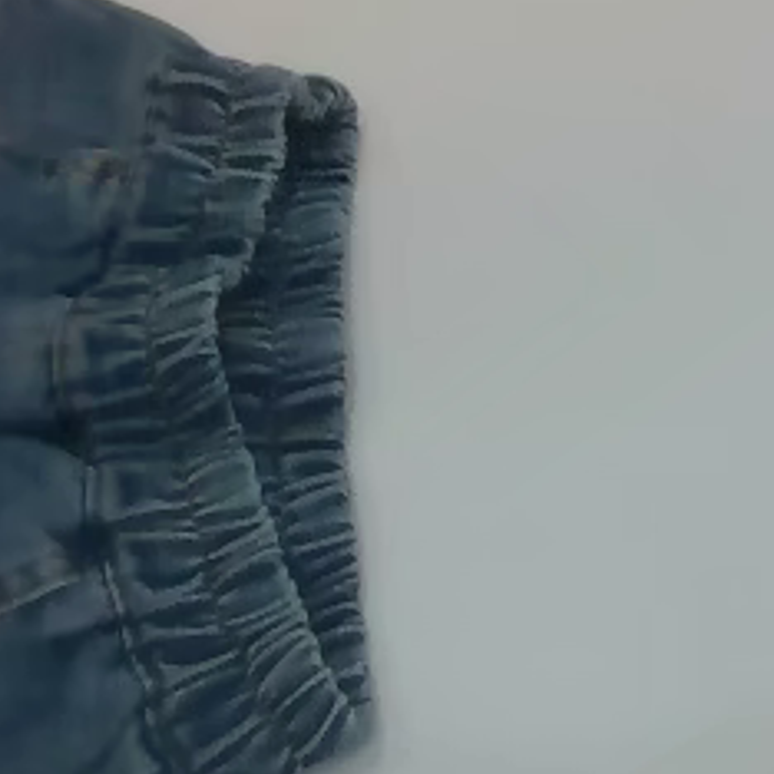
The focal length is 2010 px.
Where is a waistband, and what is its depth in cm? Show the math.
Position in the image: (239, 464)
Edges: (75, 434), (343, 428)
Size in pixels = √((343 - 75)² + (434 - 428)²) = 268 px
Real size ≈ 6.7 cm
Distance = focal length · real size / size in pixels = 2010 · 6.7 / 268 = 50.2 cm
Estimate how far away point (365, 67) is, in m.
0.589
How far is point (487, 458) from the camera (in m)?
0.508
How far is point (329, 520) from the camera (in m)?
0.496
